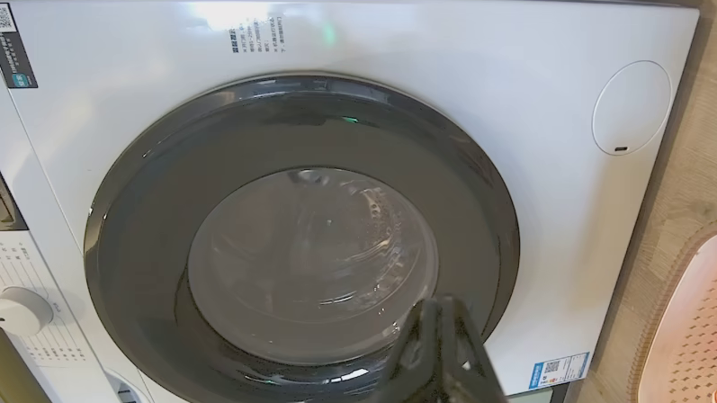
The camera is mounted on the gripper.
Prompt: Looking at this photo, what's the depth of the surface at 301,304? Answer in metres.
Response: 0.603 metres.

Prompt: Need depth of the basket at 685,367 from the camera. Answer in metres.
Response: 0.420 metres.

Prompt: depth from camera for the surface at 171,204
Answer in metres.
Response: 0.481 metres.

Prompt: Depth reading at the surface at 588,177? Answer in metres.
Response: 0.543 metres.

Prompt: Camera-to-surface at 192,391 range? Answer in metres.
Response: 0.579 metres.

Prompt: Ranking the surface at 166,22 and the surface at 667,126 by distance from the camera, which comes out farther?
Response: The surface at 667,126.

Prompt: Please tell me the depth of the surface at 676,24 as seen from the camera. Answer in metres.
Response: 0.474 metres.

